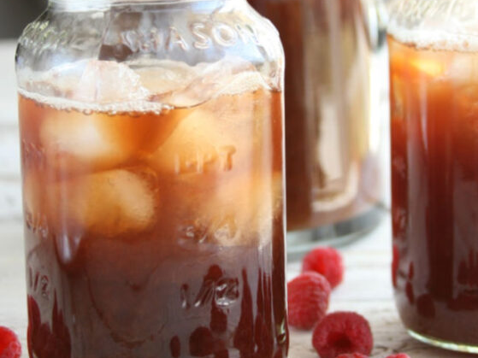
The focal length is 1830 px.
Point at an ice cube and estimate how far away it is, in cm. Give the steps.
Location: (83, 138)
Endpoints: (40, 129), (132, 149)
Size in the image = sqrt((132 - 40)**2 + (149 - 129)**2) = 94 px
Real size ~ 3.1 cm
Distance = focal length * real size / size in the image = 1830 * 3.1 / 94 = 60.4 cm
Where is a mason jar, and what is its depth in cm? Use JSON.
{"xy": [153, 184], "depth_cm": 60.0}
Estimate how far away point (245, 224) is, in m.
0.615
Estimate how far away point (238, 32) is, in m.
0.624
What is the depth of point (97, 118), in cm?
59.9
